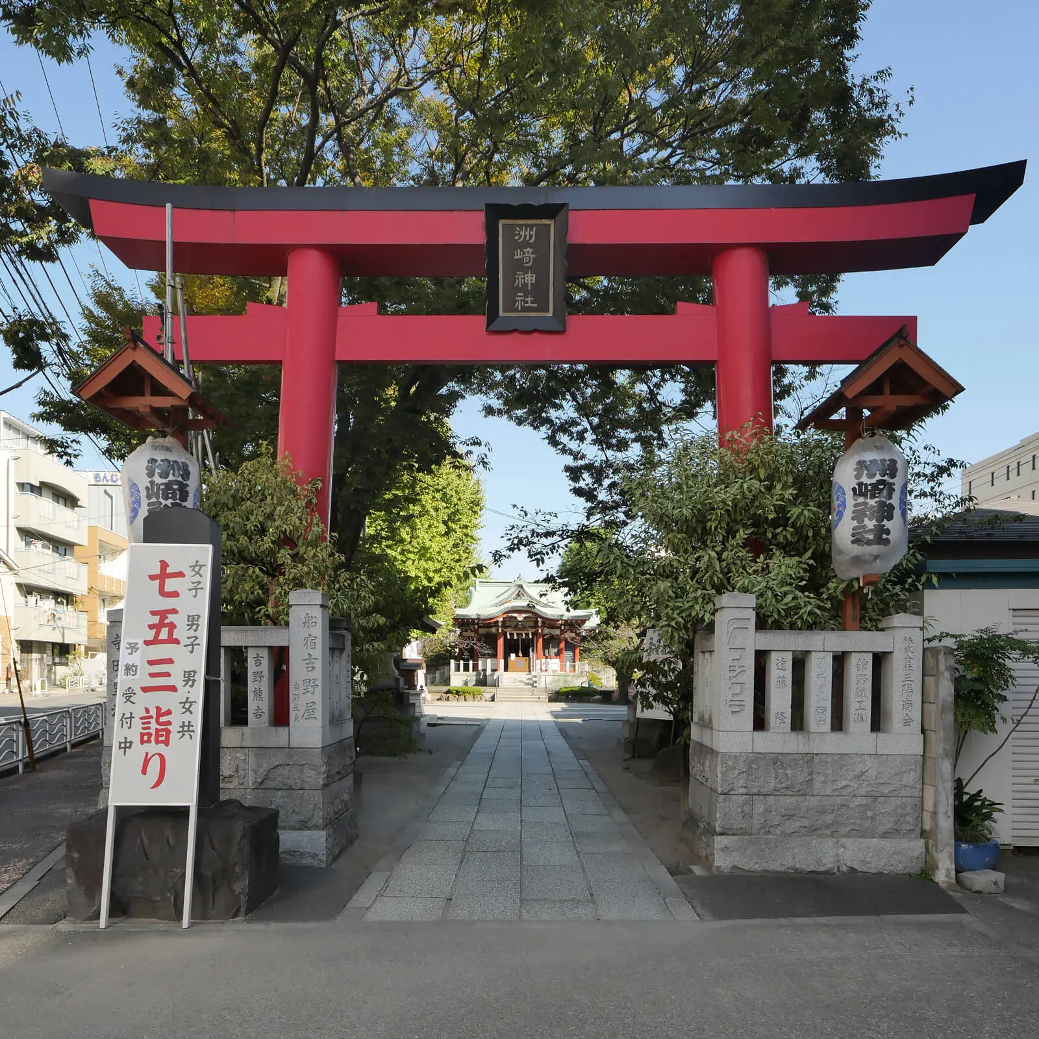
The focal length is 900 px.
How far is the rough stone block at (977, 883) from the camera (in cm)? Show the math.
Endpoints: (957, 881), (1004, 881)
True size ≈ 36.1 cm
Apparent size = 1004 - 957 = 47 px
Distance from the camera = focal length · true size / apparent size = 900 · 36.1 / 47 = 691.3 cm
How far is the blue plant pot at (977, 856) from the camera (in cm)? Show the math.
Endpoints: (954, 855), (999, 855)
True size ≈ 34.9 cm
Apparent size = 999 - 954 = 45 px
Distance from the camera = focal length · true size / apparent size = 900 · 34.9 / 45 = 698.0 cm
